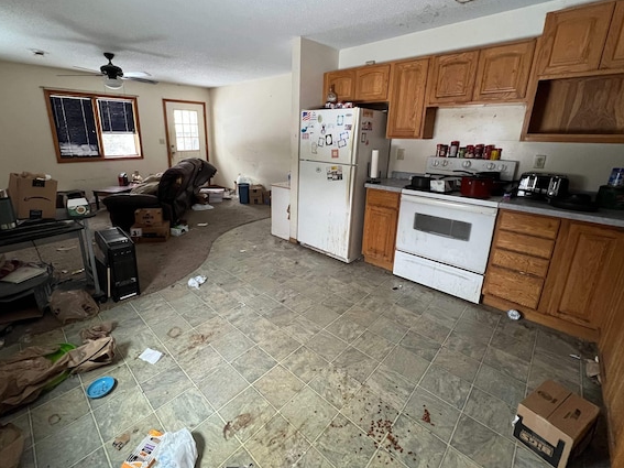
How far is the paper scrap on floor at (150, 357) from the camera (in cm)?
182.6
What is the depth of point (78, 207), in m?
2.174
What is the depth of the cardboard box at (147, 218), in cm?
370.7
